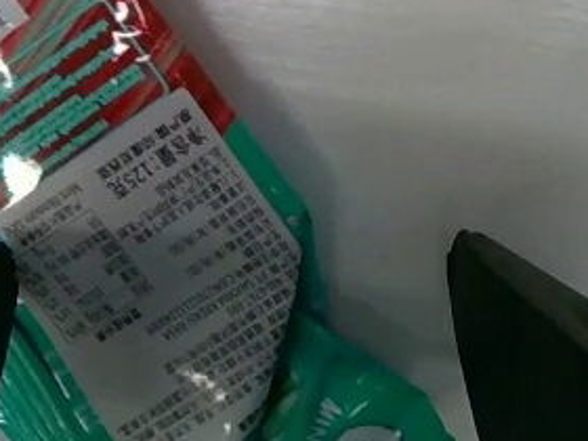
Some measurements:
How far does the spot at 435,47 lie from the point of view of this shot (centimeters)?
14.1cm
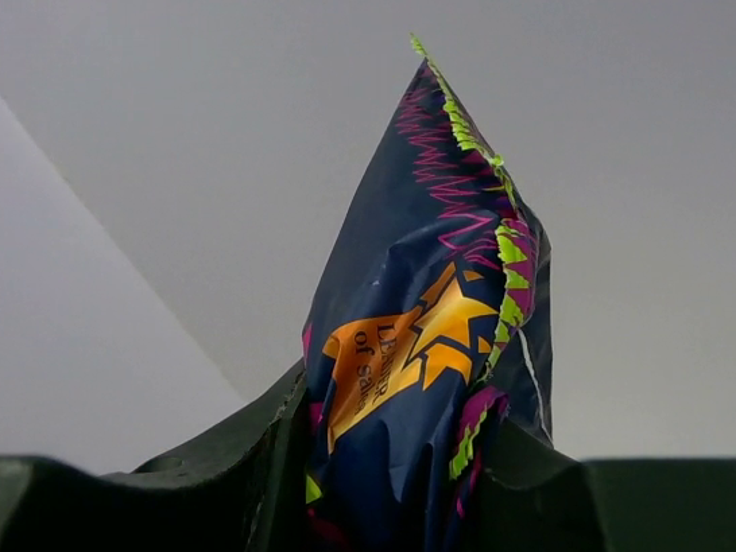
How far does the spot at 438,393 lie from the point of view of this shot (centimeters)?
9.1cm
